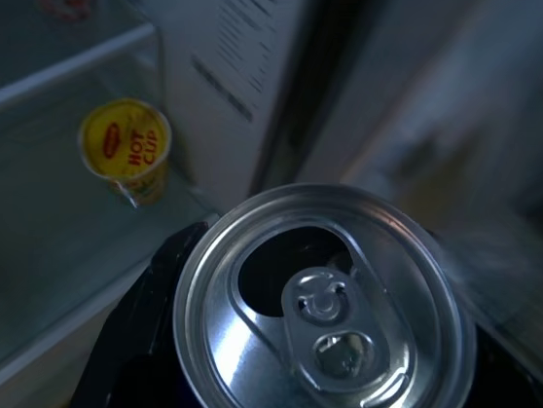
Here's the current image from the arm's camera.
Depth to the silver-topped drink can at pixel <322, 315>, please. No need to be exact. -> ~7cm
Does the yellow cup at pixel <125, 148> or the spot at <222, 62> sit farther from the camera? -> the yellow cup at pixel <125, 148>
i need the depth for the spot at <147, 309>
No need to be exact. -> ~7cm
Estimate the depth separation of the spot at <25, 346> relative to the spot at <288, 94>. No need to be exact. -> ~12cm
